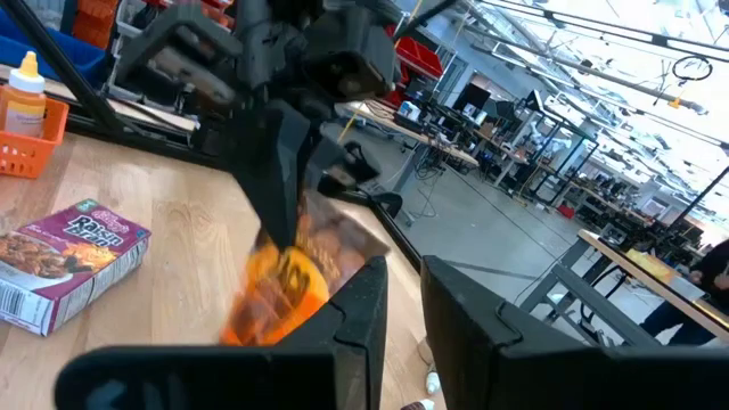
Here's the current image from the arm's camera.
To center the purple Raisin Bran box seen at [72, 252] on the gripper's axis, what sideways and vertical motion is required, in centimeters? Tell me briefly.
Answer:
Move the gripper 25.6 cm left and 8.6 cm down.
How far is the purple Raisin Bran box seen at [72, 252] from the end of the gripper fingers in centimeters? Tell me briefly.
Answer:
32.1 cm in a straight line.
